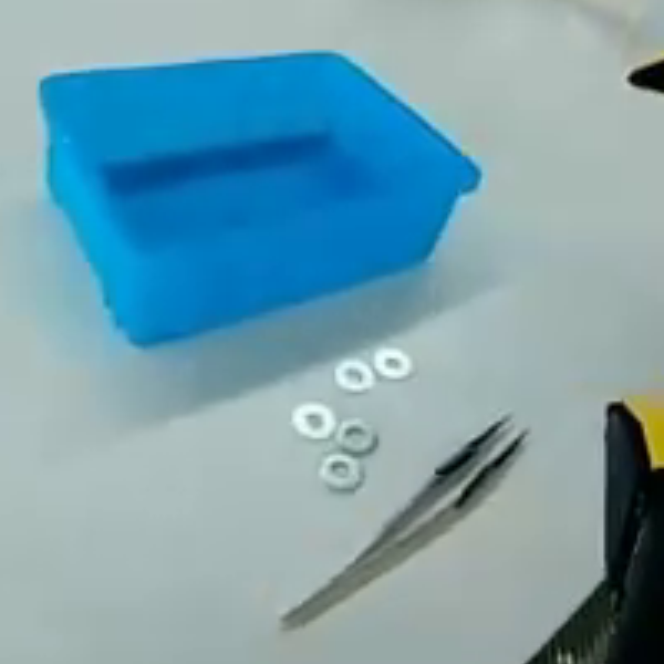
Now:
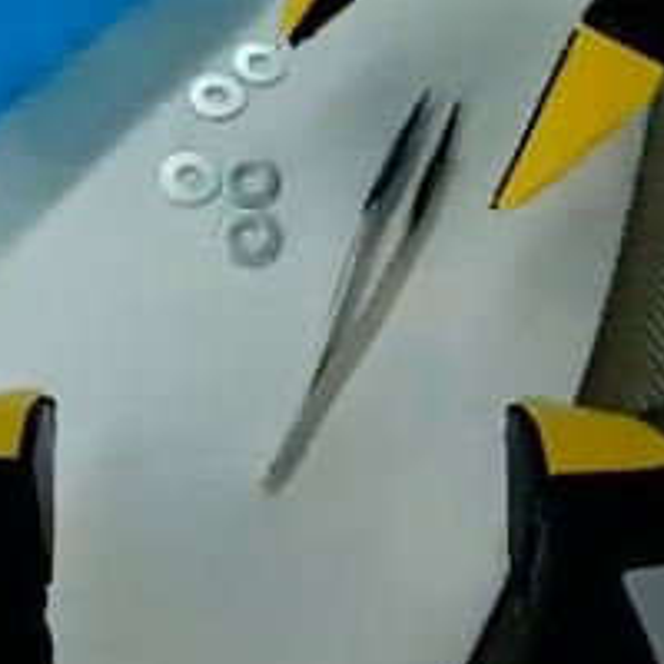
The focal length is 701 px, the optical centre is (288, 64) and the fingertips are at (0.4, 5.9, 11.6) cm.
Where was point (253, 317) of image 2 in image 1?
[322, 522]
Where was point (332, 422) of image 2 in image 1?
[356, 600]
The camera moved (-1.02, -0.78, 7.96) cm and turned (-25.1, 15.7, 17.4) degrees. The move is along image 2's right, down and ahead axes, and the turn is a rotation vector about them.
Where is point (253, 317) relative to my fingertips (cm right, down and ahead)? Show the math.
In image 1: (322, 522)
Lens distortion: too large to triangulate
Estimated depth ~ 16.3 cm
Right of the camera ~ -0.8 cm
Down from the camera ~ 6.1 cm
Offset = (right, down, depth) - fingertips = (-0.8, 6.1, 16.3) - (0.4, 5.9, 11.6) = (-1.2, 0.2, 4.7) cm
Between the fingers? no
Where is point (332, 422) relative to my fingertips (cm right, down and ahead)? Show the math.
In image 1: (356, 600)
Lens distortion: too large to triangulate
Estimated depth ~ 14.8 cm
Right of the camera ~ 1.0 cm
Down from the camera ~ 8.3 cm
Offset = (right, down, depth) - fingertips = (1.0, 8.3, 14.8) - (0.4, 5.9, 11.6) = (0.6, 2.4, 3.2) cm
Between the fingers? no
